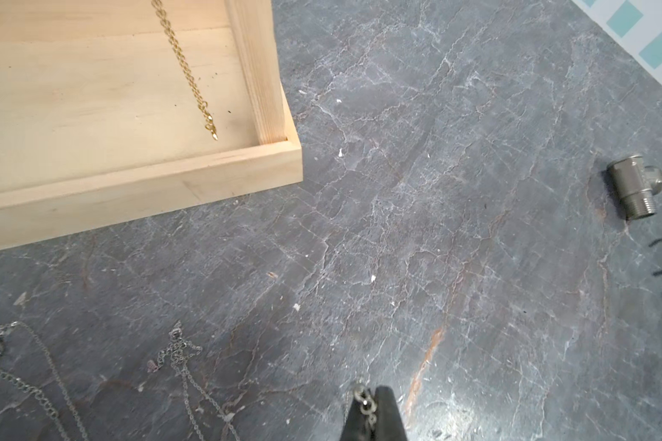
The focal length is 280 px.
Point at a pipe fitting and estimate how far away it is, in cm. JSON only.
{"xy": [632, 189], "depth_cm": 24.9}
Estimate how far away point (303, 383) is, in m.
0.167
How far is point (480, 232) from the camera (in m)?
0.223
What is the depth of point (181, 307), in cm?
16.7
